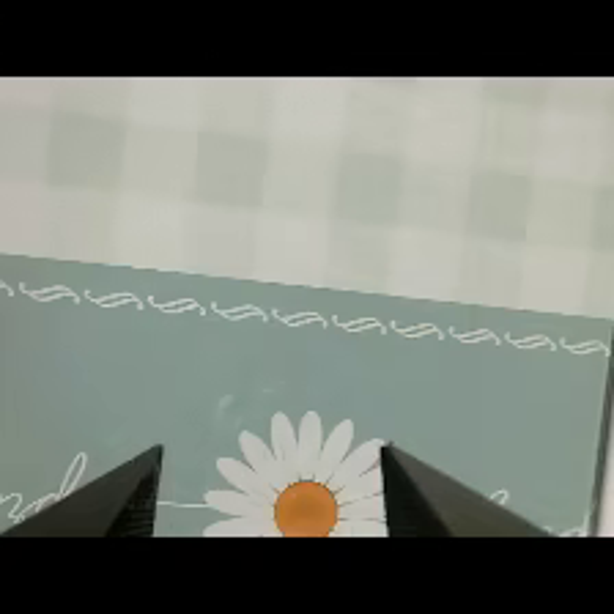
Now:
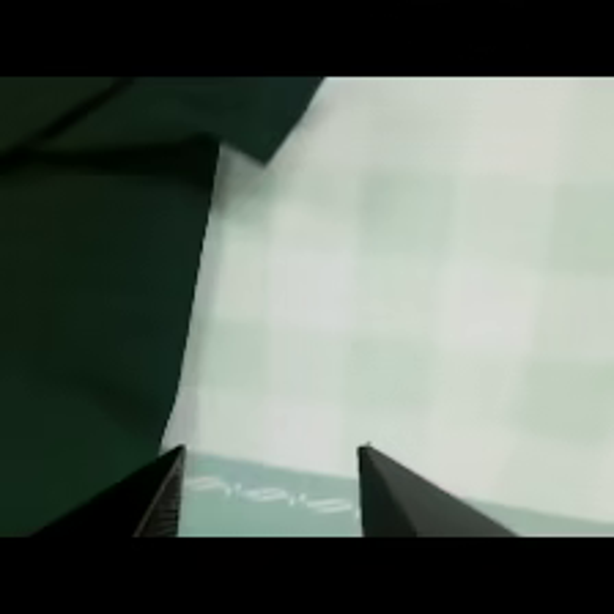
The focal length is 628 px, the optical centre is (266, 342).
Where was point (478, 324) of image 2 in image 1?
[306, 123]
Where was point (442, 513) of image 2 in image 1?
on the gripper
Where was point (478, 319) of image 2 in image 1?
[306, 119]
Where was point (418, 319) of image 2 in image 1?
[259, 118]
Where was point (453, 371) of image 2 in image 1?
[289, 164]
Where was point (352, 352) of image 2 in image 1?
[206, 147]
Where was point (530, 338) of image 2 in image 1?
[345, 135]
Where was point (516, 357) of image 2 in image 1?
[336, 151]
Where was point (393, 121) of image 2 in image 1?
out of view
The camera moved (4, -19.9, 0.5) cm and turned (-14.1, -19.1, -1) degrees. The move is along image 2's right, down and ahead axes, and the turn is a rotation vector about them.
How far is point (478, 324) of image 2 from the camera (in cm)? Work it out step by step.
In image 1: (306, 123)
Lens distortion: small
With the camera's turn undone = (306, 123) rotated by (14.1, 19.1, 1) degrees = (559, -100)
Disparity in y = -100 - 324 = -424 px
Pixels from centre = -100 - 342 = -442 px
Depth = (focal length · move down - pixels from centre · move ahead) / disparity = (628 · (-19.9) - (-442) · 0.5) / (-424) = (-12497.2 - (-221)) / (-424) = -12276.2 / (-424) = 29.0 cm
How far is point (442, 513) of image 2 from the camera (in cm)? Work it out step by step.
In image 1: it moves with the camera, so can't triangulate
Estimated depth ≈ 14.3 cm
